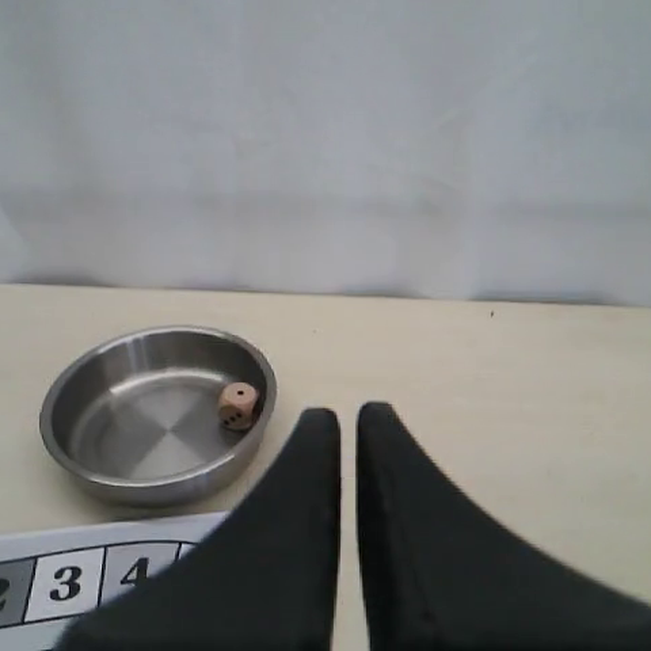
Q: depth from camera for the steel bowl at (128, 417)
A: 56.5 cm.
Q: depth from camera for the die at (236, 400)
A: 54.3 cm.
Q: depth from camera for the board at (2, 593)
A: 43.9 cm.
Q: Ignore everything else; how wide is the steel bowl at (128, 417)?
A: 17.0 cm.
Q: Set the gripper width for the die at (236, 400): how wide is it?
A: 2.9 cm.
